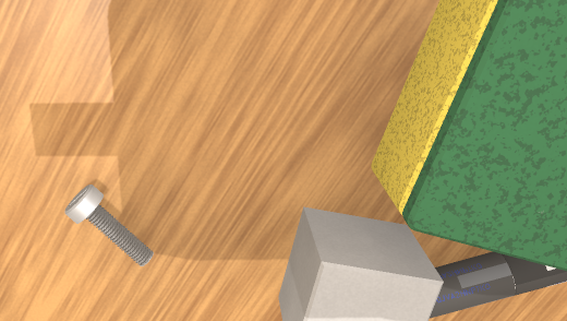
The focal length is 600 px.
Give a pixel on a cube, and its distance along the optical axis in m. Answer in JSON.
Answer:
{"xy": [356, 295], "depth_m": 0.158}

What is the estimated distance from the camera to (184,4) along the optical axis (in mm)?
157

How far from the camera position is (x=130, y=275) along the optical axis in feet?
0.61

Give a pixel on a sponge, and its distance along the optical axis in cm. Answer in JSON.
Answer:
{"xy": [551, 90], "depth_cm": 13.7}

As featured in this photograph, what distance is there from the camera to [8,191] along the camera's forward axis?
0.17 meters

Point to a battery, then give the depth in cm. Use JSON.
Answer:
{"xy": [492, 281], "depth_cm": 18.5}

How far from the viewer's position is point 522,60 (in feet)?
0.44

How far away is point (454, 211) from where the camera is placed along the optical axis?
0.479 feet

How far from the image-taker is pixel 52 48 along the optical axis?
157 mm

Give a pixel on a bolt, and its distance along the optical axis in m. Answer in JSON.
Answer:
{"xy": [107, 224], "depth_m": 0.170}
